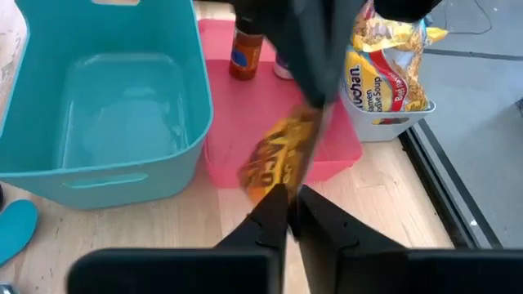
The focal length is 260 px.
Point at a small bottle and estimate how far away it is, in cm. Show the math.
Pixel: (248, 42)
Endpoints: (232, 47), (260, 50)
Span in the image = √((260 - 232)² + (50 - 47)²) = 28 px
Actual span ≈ 4.2 cm
Depth = focal length · actual span / span in the image = 260 · 4.2 / 28 = 39.0 cm
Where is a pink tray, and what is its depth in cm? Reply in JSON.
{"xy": [253, 102], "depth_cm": 41.2}
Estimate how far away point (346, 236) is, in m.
0.063
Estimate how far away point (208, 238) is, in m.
0.292
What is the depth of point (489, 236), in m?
1.379
